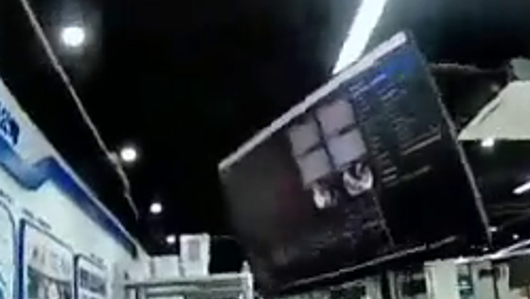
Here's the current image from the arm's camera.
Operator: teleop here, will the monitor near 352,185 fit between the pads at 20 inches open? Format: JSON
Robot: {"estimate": true}
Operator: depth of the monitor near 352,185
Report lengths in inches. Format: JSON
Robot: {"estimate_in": 31}
